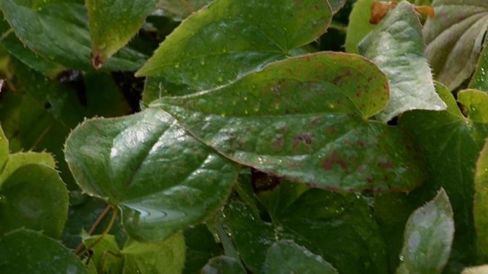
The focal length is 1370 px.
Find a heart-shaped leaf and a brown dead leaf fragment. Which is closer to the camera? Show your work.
Heart-shaped leaf: at (306, 123), depth ≈ 32.9 cm
Brown dead leaf fragment: at (389, 6), depth ≈ 37.9 cm
Depths: 32.9 < 37.9
Answer: heart-shaped leaf
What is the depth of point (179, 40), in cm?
34.1
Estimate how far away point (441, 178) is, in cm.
33.8
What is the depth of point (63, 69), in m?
0.388
